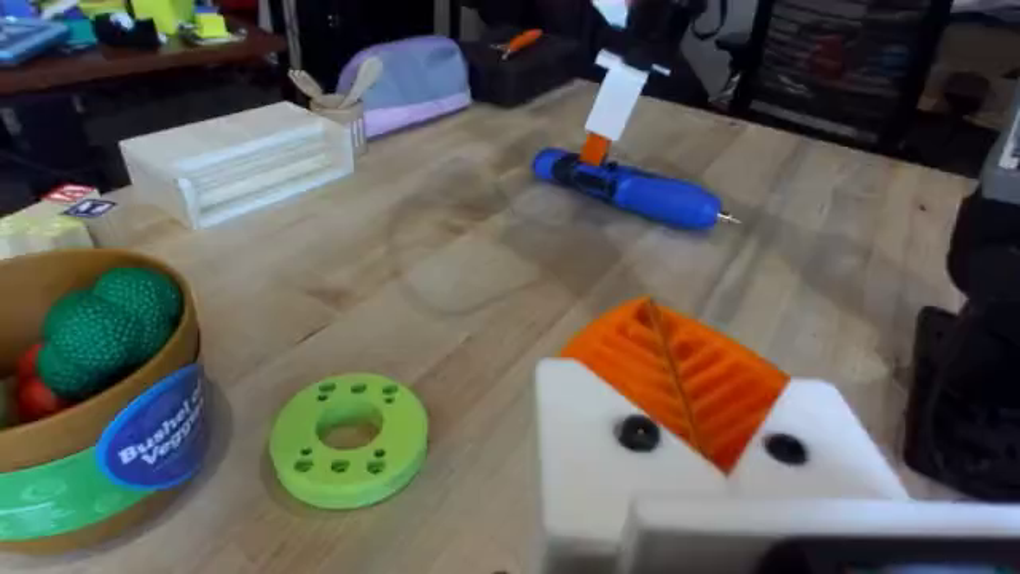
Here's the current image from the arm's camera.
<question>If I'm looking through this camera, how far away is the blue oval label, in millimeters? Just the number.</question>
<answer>271</answer>
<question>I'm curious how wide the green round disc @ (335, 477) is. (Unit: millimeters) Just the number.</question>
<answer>87</answer>
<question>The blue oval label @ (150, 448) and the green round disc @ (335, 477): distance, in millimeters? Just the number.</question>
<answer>87</answer>
